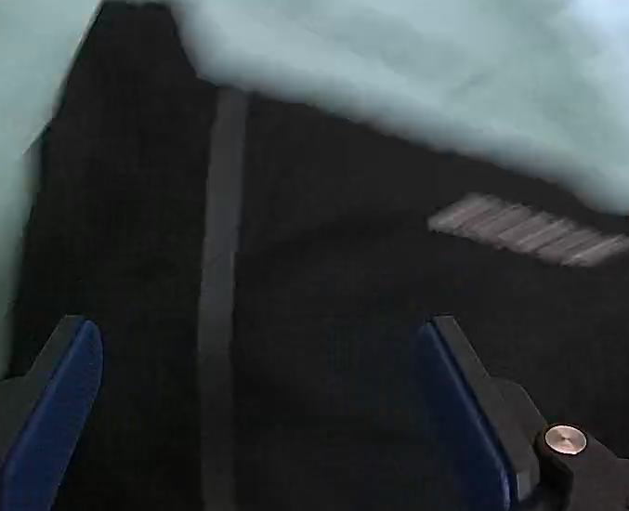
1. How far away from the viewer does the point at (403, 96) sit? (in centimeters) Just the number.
39.9
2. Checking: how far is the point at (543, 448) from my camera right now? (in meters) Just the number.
0.082
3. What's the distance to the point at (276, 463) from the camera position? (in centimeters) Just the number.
23.6
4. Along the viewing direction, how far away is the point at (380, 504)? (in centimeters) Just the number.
25.6
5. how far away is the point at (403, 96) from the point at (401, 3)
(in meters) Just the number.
0.090
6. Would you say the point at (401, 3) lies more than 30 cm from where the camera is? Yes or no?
Yes
